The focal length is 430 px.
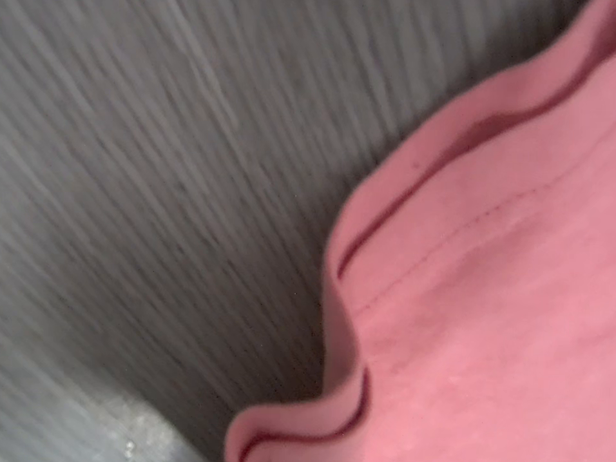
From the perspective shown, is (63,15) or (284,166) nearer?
(63,15)

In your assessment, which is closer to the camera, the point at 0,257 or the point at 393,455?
the point at 0,257

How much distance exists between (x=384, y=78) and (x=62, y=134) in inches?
2.15

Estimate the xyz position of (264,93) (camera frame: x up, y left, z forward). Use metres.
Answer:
(0.021, 0.008, 0.074)

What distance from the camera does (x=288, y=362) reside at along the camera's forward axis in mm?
96

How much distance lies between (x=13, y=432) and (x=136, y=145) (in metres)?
0.06

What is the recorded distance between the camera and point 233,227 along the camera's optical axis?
0.263 feet

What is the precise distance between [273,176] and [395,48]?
0.094ft

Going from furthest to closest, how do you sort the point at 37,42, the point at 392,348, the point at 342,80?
the point at 392,348 → the point at 342,80 → the point at 37,42

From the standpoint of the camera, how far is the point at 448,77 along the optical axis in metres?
0.09

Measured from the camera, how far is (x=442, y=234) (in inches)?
3.67

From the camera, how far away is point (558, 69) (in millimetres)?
87

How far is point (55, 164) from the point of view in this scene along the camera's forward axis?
0.06m

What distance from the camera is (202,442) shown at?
95mm

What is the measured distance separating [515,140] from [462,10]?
0.077 feet

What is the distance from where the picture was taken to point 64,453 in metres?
0.08

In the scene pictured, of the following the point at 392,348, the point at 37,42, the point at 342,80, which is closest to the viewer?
the point at 37,42

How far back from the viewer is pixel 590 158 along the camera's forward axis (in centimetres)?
9.4

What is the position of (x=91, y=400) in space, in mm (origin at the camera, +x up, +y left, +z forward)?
(-32, 44, 80)

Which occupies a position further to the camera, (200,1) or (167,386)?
(167,386)

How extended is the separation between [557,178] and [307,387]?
64 mm

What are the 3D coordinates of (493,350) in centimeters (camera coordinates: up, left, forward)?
(-2.6, -4.1, 10.6)

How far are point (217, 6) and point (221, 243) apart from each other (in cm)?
3.6
